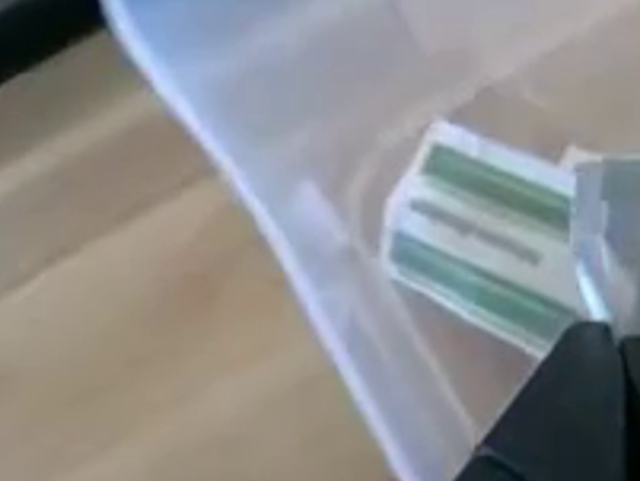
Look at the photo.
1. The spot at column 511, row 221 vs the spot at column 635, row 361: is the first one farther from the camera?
yes
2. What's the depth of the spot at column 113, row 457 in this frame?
21.7 centimetres or so.
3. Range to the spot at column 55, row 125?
Roughly 25.5 centimetres.
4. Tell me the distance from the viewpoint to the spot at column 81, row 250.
Close to 23.9 centimetres.
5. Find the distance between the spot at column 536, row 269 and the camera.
Around 18.6 centimetres.
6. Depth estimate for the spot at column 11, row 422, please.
It's 22.7 centimetres away.
